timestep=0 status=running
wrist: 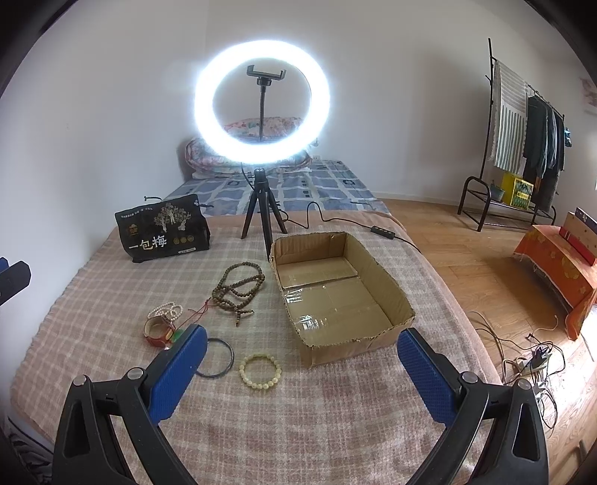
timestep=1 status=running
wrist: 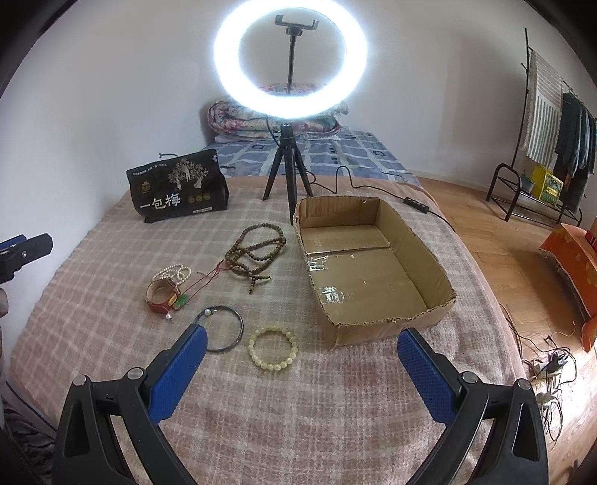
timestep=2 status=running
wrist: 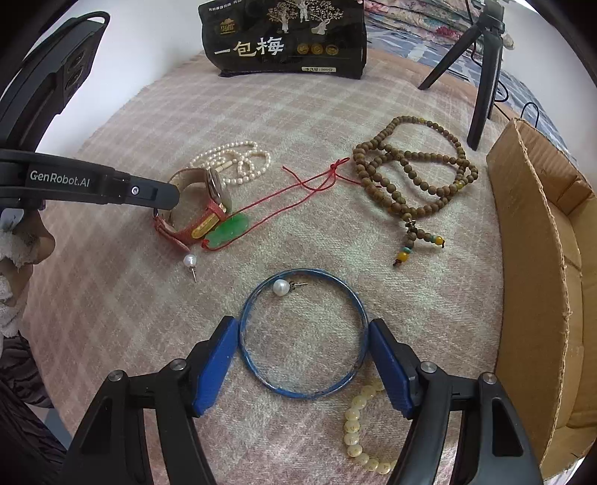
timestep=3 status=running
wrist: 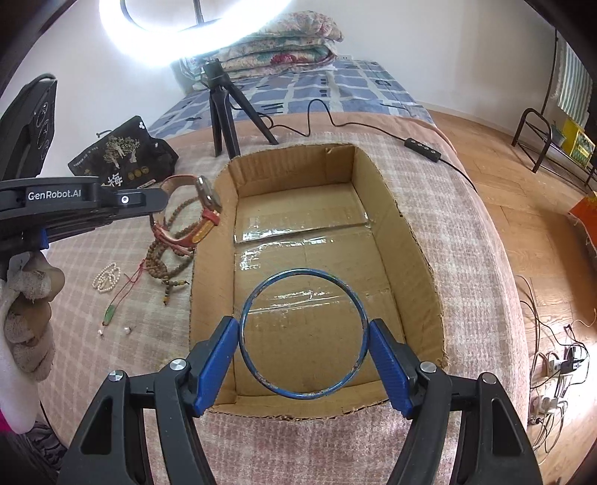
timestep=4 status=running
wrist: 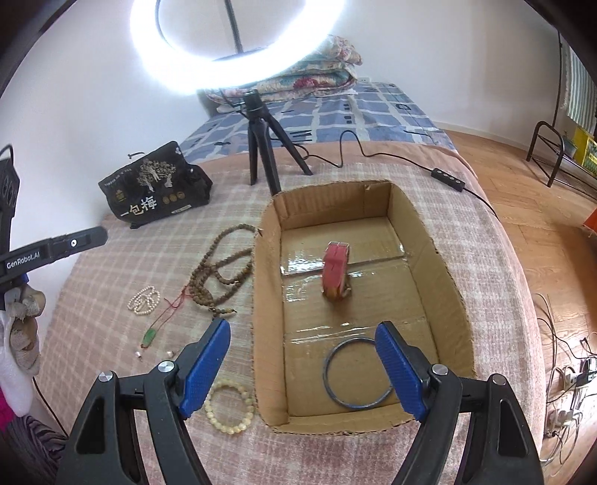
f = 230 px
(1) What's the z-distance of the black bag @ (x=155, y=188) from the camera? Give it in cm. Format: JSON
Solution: {"estimate_cm": 37.3}
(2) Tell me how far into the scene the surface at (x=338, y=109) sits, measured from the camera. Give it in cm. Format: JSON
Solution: {"estimate_cm": 70.5}
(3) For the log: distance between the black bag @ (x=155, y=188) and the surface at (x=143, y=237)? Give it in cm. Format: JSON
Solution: {"estimate_cm": 10.5}
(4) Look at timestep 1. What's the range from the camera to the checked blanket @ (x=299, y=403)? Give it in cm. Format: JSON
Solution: {"estimate_cm": 20.5}
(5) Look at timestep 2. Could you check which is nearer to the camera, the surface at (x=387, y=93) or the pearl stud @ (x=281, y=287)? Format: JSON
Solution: {"estimate": "pearl stud @ (x=281, y=287)"}
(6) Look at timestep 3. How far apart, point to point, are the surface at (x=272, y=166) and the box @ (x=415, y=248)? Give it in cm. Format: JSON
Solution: {"estimate_cm": 19.1}
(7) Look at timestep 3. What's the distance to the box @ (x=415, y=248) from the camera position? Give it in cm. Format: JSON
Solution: {"estimate_cm": 16.5}
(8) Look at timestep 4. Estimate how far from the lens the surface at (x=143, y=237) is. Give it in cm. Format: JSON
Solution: {"estimate_cm": 39.6}
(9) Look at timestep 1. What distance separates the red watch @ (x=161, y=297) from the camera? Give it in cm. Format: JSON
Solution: {"estimate_cm": 30.6}
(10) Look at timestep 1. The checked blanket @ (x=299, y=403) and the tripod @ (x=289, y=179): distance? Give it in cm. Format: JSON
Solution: {"estimate_cm": 38.5}
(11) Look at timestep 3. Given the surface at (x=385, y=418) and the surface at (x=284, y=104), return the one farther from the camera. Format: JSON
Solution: {"estimate": "surface at (x=284, y=104)"}
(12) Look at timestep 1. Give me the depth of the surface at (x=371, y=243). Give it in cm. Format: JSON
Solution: {"estimate_cm": 39.4}
